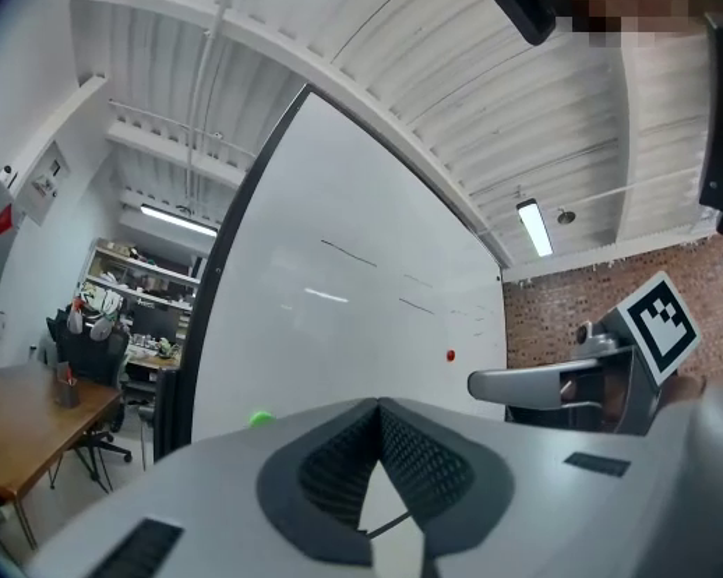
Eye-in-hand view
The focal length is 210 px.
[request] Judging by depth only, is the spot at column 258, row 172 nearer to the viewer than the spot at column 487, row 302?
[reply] yes
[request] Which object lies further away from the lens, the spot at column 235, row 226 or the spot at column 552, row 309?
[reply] That would be the spot at column 552, row 309.
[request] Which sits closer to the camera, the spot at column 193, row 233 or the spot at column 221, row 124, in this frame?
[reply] The spot at column 221, row 124 is closer.
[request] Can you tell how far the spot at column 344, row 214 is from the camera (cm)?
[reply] Close to 41.4 cm.
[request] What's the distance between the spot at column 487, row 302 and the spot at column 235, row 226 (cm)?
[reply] Around 102.1 cm, point to point.
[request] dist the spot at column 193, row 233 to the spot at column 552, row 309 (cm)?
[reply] About 713.8 cm.
